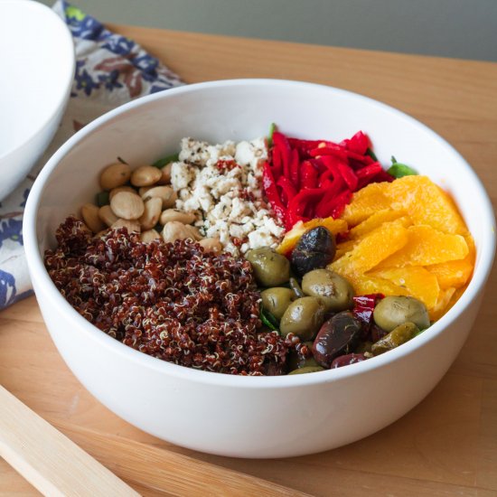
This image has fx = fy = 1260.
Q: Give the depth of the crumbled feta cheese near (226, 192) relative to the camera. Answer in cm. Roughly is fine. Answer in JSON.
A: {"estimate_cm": 68}
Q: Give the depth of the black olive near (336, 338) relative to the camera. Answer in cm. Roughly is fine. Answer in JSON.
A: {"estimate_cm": 58}
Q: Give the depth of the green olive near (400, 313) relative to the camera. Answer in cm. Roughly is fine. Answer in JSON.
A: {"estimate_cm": 59}
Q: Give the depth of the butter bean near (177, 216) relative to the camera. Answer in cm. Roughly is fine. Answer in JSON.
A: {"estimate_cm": 67}
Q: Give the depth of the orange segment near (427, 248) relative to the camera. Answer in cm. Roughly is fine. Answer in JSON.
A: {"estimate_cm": 63}
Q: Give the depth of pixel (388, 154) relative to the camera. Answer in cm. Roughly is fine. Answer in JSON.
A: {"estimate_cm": 69}
